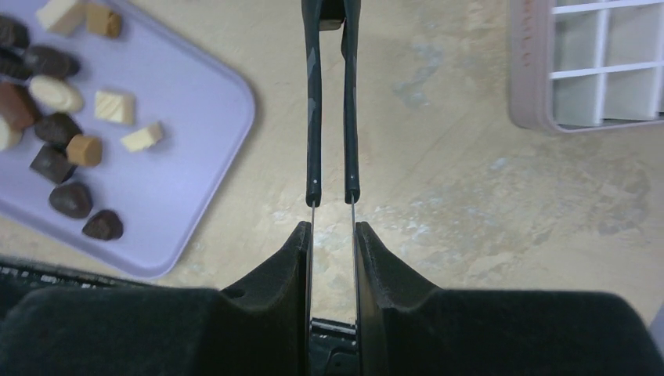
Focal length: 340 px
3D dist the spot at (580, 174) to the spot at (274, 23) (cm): 32.6
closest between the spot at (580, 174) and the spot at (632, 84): spot at (632, 84)
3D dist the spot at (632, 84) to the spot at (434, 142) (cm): 15.8
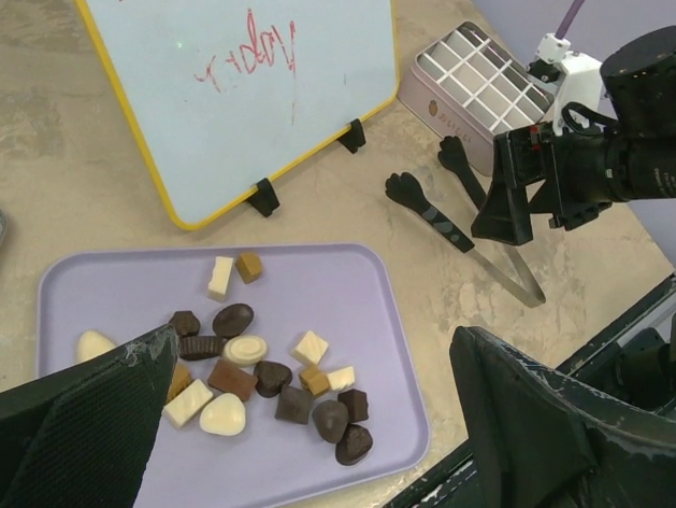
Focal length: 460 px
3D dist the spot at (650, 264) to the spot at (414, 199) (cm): 41.4
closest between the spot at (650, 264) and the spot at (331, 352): spot at (331, 352)
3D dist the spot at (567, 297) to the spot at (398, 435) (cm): 30.8
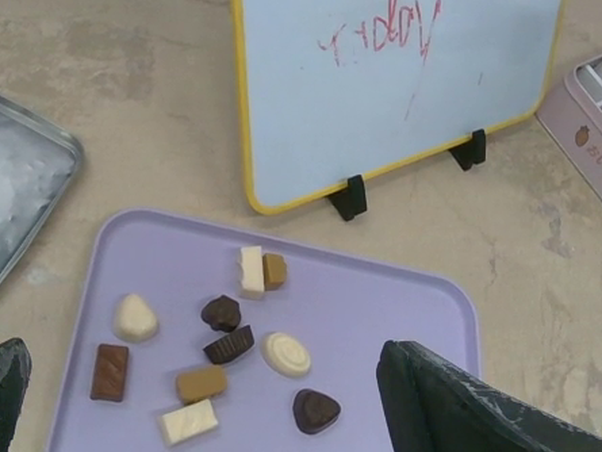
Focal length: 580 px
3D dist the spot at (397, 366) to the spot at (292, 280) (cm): 30.7
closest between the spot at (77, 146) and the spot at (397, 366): spot at (397, 366)
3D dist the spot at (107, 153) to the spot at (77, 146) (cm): 2.4
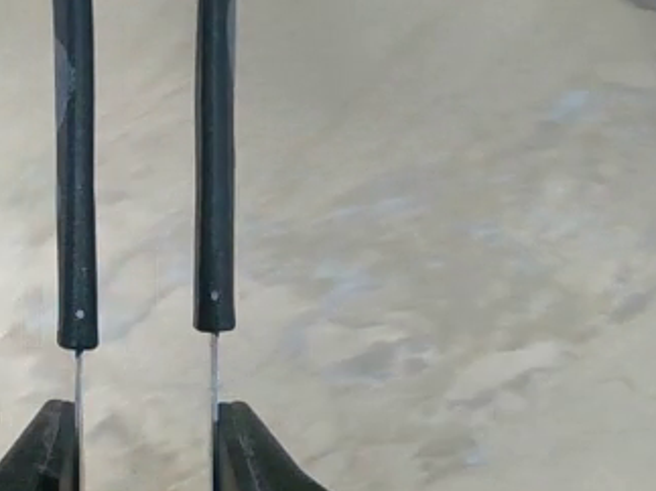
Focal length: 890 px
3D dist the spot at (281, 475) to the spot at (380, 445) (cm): 26.7
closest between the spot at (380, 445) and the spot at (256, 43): spot at (256, 43)
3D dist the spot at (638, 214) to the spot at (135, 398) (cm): 20.6
